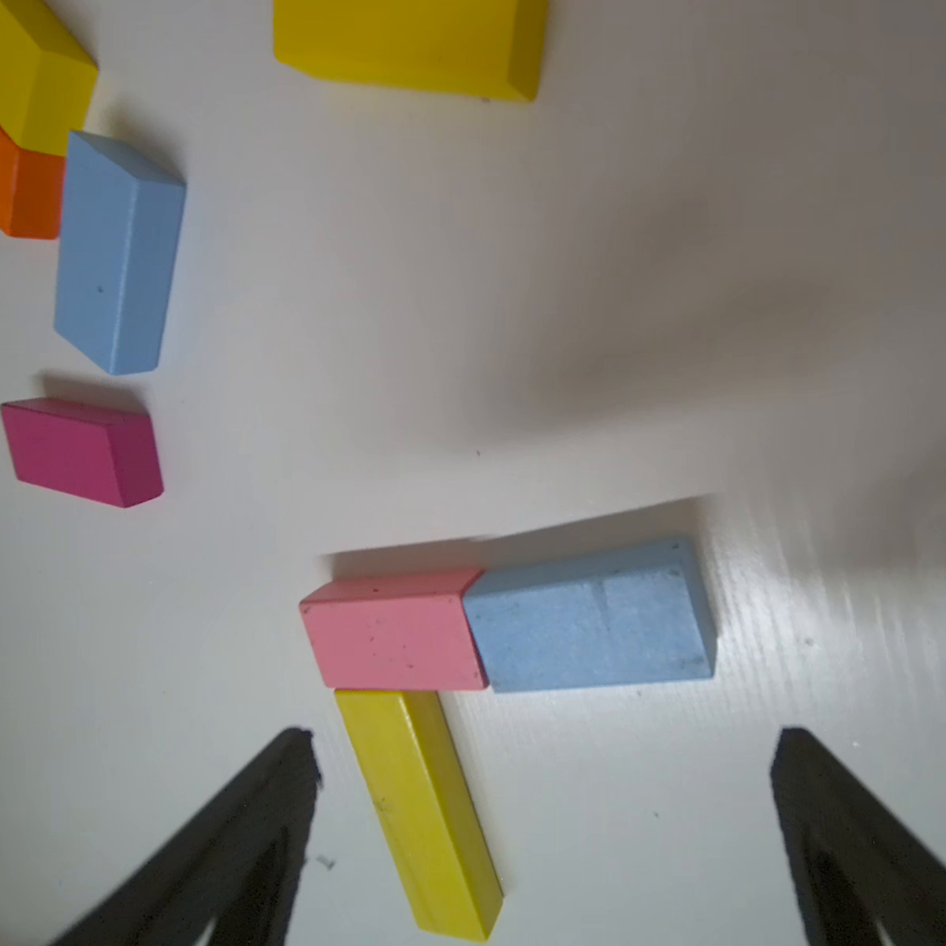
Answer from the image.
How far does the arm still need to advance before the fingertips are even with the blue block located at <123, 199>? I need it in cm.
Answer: About 10.1 cm.
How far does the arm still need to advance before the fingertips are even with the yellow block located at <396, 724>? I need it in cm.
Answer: About 5.1 cm.
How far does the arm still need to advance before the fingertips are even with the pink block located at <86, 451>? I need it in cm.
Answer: About 10.0 cm.
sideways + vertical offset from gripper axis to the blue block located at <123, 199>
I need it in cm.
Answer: Left by 11.7 cm; up by 8.5 cm.
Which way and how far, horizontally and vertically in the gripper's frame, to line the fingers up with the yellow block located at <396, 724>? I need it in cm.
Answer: Left by 4.4 cm; down by 5.2 cm.
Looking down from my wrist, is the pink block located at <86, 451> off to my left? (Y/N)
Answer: Y.
